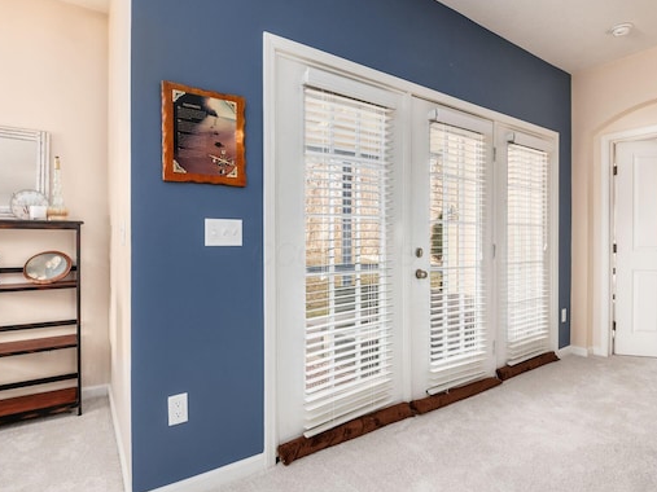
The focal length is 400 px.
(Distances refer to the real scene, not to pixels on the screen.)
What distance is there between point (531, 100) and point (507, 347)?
213 cm

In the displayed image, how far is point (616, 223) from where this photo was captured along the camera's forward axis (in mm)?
3801

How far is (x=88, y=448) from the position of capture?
6.90 ft

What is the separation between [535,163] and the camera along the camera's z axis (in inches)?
138

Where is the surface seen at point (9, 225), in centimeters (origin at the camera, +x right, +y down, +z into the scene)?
(-185, -11, 233)

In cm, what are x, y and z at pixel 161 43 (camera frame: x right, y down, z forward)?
(-70, -85, 168)

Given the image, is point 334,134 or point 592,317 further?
point 592,317

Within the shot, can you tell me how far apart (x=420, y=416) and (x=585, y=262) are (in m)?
2.56

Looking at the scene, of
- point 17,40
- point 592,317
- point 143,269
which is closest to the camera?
point 143,269

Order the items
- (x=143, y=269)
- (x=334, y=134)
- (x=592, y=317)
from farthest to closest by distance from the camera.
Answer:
1. (x=592, y=317)
2. (x=334, y=134)
3. (x=143, y=269)

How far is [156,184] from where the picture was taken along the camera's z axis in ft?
5.48

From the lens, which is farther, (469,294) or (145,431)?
(469,294)

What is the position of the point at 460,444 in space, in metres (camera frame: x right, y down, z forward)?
(0.71, 1.07, 2.09)

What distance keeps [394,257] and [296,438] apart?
3.81 feet

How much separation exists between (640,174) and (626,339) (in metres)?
1.60

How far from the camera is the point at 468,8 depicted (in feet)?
9.08

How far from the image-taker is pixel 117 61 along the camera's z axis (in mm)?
2097

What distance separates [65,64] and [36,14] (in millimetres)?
313

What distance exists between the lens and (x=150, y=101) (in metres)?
1.66

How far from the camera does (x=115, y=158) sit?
222cm

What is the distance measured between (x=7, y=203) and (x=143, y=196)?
1.55 m

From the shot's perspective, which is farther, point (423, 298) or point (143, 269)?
point (423, 298)

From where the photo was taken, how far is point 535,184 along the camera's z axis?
3484 millimetres
